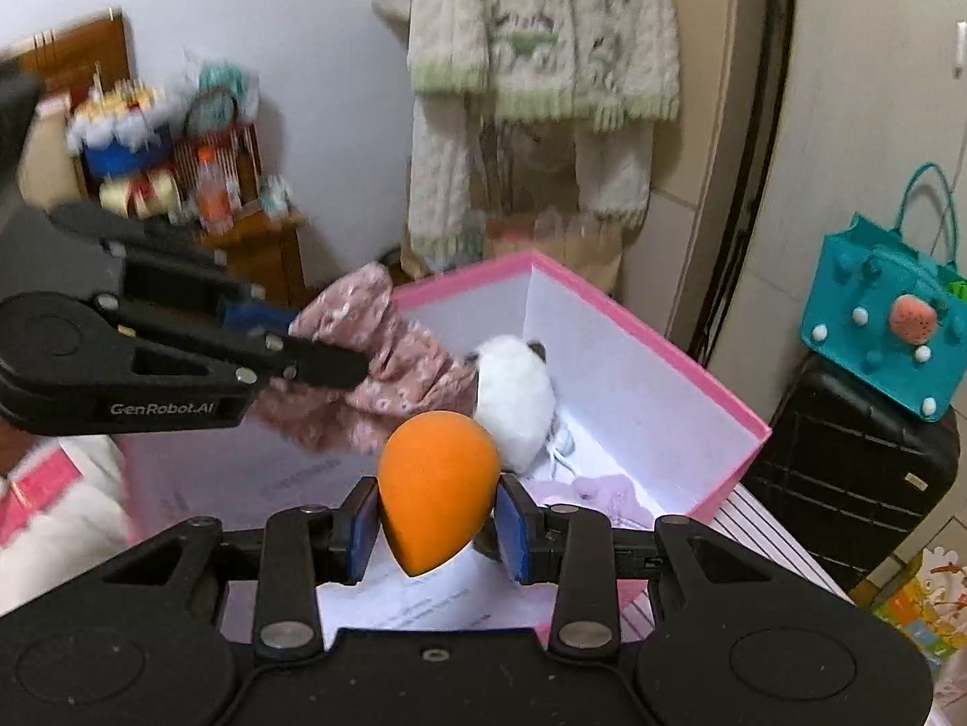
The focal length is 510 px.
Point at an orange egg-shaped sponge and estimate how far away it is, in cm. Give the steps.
Pixel: (440, 463)
Edge pixels: (432, 412), (448, 559)
Size in pixels = sqrt((448 - 432)^2 + (559 - 412)^2) = 148 px
Actual size: about 4.3 cm
Distance = focal length * actual size / size in pixels = 510 * 4.3 / 148 = 14.8 cm
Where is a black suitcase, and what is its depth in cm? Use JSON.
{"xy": [851, 469], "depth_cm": 60.4}
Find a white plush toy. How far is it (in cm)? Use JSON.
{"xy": [516, 398], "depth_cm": 30.7}
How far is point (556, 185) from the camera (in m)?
1.271
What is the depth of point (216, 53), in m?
1.003
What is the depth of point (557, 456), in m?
0.343
